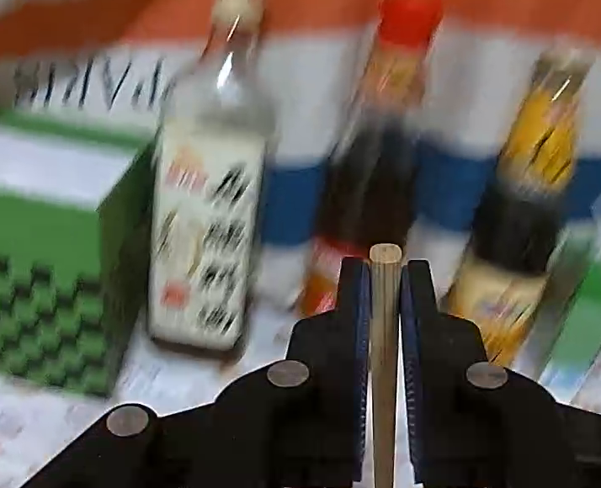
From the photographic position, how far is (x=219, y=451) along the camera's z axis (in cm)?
6.8

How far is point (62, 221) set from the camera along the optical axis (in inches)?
9.43

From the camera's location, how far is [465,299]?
1.139 ft

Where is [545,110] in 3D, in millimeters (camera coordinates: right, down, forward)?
(151, -79, 285)

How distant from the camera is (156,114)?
0.36 meters

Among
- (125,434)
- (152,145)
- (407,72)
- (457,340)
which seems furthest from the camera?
(152,145)

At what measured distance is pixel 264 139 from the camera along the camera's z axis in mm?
287

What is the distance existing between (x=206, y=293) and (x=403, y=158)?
0.15m

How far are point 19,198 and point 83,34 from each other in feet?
0.50

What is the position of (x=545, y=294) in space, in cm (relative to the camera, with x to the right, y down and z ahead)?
(20.3, 4.9, 40.0)

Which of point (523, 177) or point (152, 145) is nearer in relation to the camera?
point (523, 177)

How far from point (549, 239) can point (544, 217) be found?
0.060ft

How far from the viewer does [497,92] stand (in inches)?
11.77

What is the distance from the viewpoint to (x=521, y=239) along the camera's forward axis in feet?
1.02

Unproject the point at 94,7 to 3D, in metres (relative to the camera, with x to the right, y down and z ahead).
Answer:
(-0.145, -0.151, 0.304)

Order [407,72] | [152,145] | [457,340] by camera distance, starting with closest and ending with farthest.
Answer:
[457,340], [407,72], [152,145]

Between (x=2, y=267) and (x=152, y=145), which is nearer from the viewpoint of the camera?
(x=2, y=267)

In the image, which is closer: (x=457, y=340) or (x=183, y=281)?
(x=457, y=340)

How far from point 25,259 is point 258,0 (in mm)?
190

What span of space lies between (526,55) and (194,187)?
219 millimetres

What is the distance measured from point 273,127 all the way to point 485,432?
0.24 metres

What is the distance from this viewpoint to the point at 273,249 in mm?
357

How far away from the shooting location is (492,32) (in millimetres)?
283
